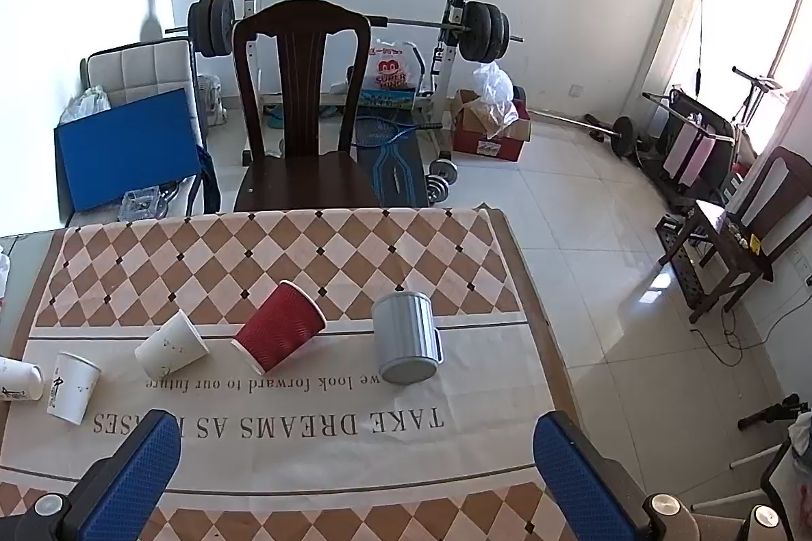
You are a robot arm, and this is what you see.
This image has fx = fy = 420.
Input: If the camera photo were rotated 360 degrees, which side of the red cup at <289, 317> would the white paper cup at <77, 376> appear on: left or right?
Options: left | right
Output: left
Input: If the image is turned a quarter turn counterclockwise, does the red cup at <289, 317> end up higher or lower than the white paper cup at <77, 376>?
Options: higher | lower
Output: higher
